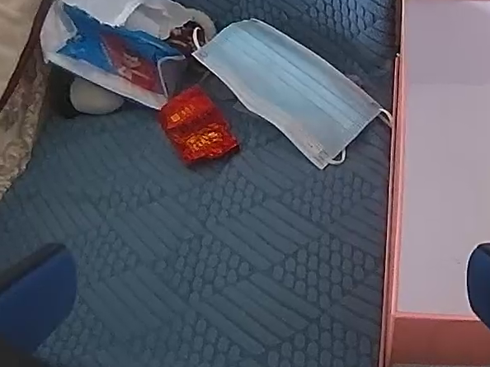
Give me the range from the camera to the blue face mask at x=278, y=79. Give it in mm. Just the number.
591
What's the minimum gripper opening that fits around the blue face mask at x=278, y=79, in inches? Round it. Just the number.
3
